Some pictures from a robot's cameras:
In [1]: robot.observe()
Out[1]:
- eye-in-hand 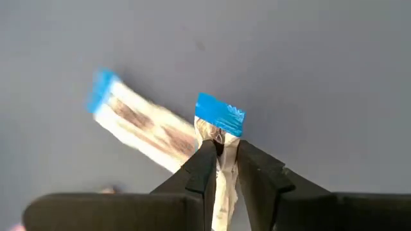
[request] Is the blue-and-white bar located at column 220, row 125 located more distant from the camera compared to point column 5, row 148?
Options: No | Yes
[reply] No
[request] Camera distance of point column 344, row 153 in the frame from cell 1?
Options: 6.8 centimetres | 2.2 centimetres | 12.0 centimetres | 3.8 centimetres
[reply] 12.0 centimetres
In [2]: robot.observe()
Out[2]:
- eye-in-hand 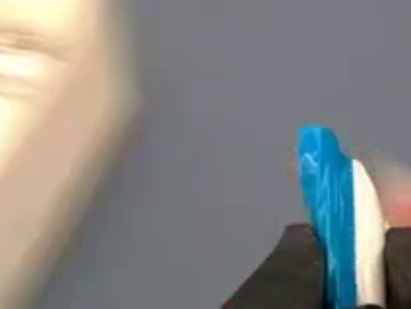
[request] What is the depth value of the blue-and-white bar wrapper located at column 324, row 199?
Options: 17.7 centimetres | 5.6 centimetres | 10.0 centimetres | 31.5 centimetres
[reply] 10.0 centimetres
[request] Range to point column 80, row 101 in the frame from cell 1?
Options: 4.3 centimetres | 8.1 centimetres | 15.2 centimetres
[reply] 15.2 centimetres
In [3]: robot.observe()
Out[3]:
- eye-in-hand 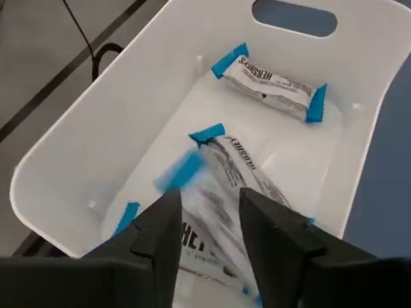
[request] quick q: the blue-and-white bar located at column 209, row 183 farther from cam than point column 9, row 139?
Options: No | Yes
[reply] No
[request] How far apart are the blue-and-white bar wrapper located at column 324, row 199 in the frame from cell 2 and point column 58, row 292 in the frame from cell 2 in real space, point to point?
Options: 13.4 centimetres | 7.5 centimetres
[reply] 13.4 centimetres
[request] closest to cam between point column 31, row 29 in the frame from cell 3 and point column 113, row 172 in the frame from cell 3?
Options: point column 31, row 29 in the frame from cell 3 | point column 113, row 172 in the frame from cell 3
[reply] point column 113, row 172 in the frame from cell 3
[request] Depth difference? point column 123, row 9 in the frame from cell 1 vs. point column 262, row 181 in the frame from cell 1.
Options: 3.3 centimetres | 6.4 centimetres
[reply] 6.4 centimetres
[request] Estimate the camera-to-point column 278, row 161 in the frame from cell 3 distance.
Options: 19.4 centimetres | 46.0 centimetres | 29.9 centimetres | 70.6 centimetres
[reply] 19.4 centimetres
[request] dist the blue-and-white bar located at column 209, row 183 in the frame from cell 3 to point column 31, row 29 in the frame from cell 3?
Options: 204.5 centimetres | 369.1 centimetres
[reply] 204.5 centimetres
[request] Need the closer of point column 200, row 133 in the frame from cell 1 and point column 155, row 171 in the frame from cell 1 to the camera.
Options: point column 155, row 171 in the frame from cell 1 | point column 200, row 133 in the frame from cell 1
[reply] point column 200, row 133 in the frame from cell 1
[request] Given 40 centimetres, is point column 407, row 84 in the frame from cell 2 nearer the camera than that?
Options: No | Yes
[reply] Yes
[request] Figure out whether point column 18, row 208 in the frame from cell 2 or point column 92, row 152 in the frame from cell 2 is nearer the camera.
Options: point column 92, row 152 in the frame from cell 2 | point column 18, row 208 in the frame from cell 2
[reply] point column 18, row 208 in the frame from cell 2
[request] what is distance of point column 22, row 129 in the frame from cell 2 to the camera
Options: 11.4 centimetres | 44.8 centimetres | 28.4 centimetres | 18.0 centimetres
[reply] 18.0 centimetres
